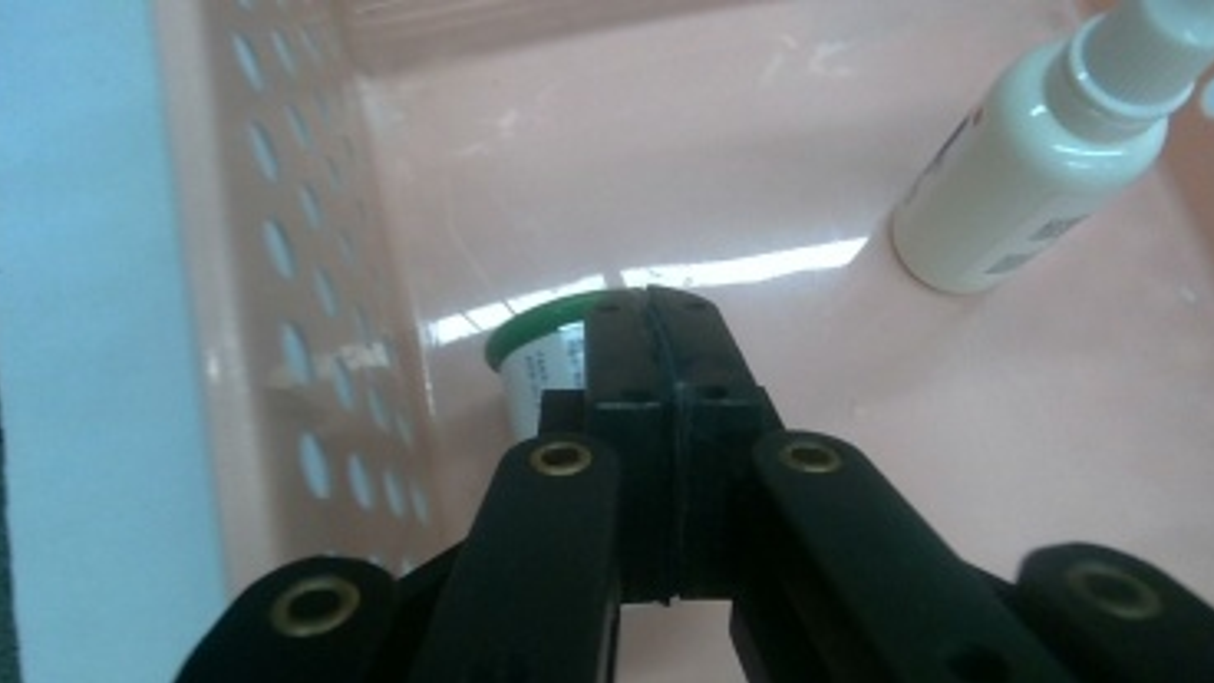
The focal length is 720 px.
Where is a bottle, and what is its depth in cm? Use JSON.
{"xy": [1017, 160], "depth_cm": 12.9}
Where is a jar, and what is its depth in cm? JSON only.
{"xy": [539, 364], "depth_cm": 12.3}
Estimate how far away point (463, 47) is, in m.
0.185
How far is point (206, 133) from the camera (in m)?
0.092
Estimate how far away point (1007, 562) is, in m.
0.159
